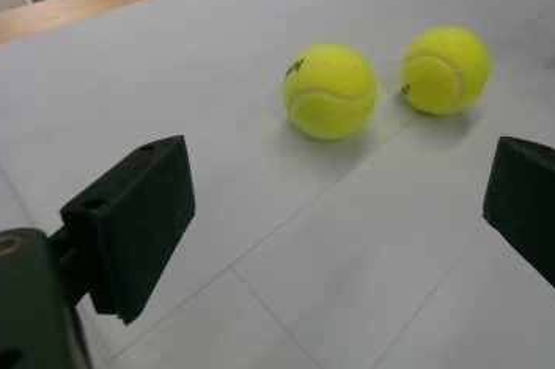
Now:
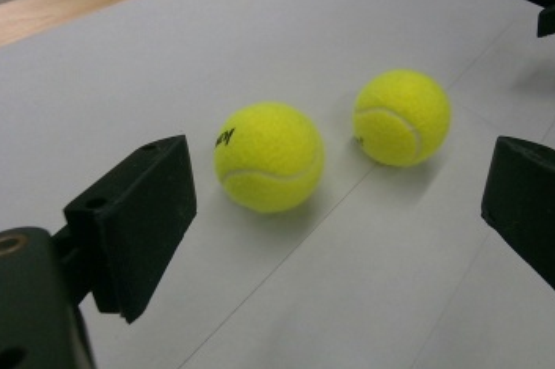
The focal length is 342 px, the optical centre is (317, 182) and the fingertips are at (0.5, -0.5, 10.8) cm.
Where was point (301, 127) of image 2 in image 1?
[360, 60]
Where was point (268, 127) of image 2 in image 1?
[333, 56]
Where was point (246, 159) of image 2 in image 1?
[314, 80]
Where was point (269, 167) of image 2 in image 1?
[333, 87]
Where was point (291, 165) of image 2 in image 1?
[351, 88]
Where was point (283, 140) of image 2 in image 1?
[346, 67]
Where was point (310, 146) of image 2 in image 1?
[367, 76]
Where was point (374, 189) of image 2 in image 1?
[416, 134]
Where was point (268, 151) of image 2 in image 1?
[333, 74]
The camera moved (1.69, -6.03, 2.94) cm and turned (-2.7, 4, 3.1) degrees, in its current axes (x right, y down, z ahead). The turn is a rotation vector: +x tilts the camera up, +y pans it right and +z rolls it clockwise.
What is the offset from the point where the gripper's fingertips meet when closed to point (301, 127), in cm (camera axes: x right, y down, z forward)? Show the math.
In image 1: (360, 60)
Lens distortion: small
With the camera's turn undone = (360, 60) rotated by (2.7, -4, -3.1) degrees = (329, 41)
Parallax in y = 41 − 127 = -86 px
Pixels from centre = 41 − 182 = -141 px
Depth = (focal length × move down − pixels from centre × move ahead) / parallax = (342 × (-6.03) − (-141) × 2.94) / (-86) = (-2062.26 − (-414.54)) / (-86) = -1647.72 / (-86) = 19.2 cm
Right of the camera = (x − centre x) × depth / focal length = (301 − 317) × 19.2 / 342 = -0.9 cm
Down from the camera = (y − centre y) × depth / focal length = (127 − 182) × 19.2 / 342 = -3.1 cm
From the fingertips = (right, down, depth) − fingertips = (-0.9, -3.1, 19.2) − (0.5, -0.5, 10.8) = (-1.4, -2.6, 8.4) cm
Between the fingers? no
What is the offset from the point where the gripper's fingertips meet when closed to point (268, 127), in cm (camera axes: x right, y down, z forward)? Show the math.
In image 1: (333, 56)
Lens distortion: small
With the camera's turn undone = (333, 56) rotated by (2.7, -4, -3.1) degrees = (302, 37)
Parallax in y = 37 − 127 = -90 px
Pixels from centre = 37 − 182 = -145 px
Depth = (focal length × move down − pixels from centre × move ahead) / parallax = (342 × (-6.03) − (-145) × 2.94) / (-90) = (-2062.26 − (-426.3)) / (-90) = -1635.96 / (-90) = 18.2 cm
Right of the camera = (x − centre x) × depth / focal length = (268 − 317) × 18.2 / 342 = -2.6 cm
Down from the camera = (y − centre y) × depth / focal length = (127 − 182) × 18.2 / 342 = -2.9 cm
From the fingertips = (right, down, depth) − fingertips = (-2.6, -2.9, 18.2) − (0.5, -0.5, 10.8) = (-3.1, -2.4, 7.4) cm
Between the fingers? no
